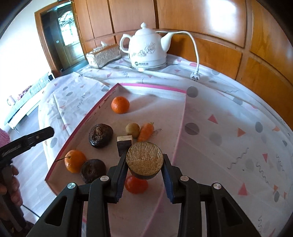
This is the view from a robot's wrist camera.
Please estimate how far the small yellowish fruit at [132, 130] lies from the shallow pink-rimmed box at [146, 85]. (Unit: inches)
5.5 in or so.

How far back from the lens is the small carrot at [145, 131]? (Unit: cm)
18.9 cm from the camera.

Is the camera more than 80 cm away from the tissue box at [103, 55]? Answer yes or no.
no

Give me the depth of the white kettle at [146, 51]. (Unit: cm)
It's 32.7 cm away.

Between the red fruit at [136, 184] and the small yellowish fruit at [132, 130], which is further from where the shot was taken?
The small yellowish fruit.

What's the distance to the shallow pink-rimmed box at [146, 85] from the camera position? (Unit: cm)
Maybe 27.1 cm.

